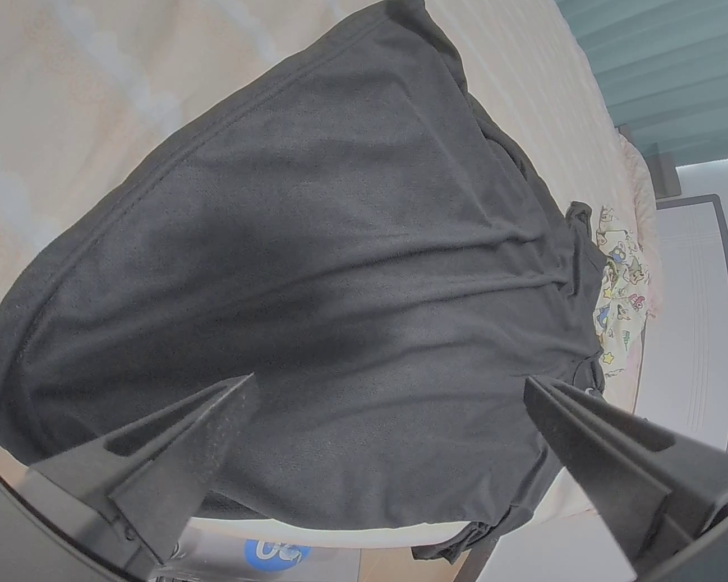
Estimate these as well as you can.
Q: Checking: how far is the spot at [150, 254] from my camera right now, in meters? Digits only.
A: 0.11
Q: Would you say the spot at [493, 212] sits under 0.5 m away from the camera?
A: yes
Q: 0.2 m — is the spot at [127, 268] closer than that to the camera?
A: yes
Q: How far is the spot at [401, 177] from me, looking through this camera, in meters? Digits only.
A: 0.18
